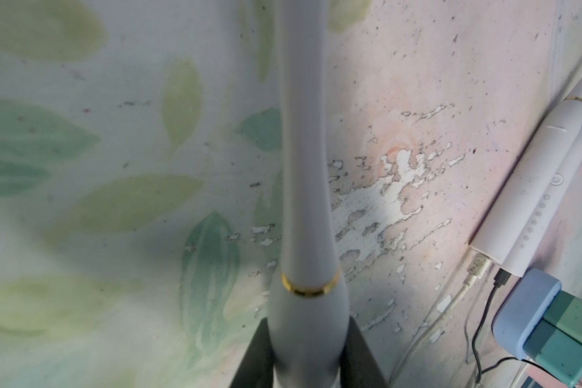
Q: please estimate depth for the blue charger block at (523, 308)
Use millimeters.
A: About 302 mm
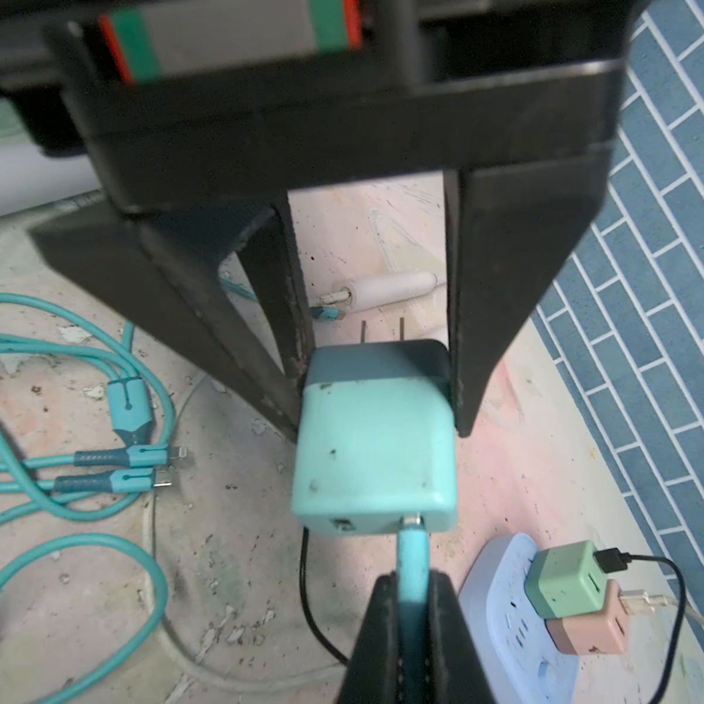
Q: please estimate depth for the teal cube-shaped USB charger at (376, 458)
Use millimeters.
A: About 95 mm
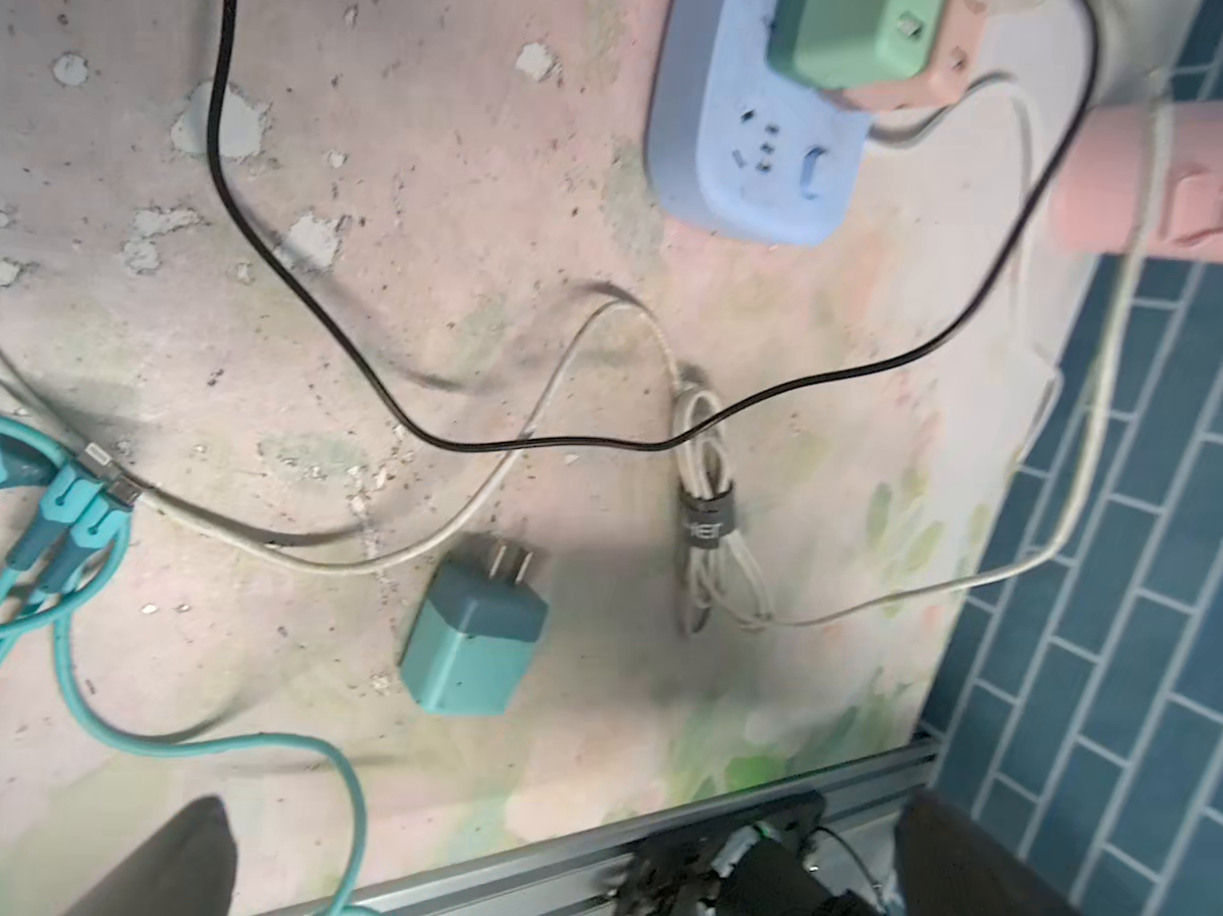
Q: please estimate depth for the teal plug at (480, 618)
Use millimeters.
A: About 240 mm
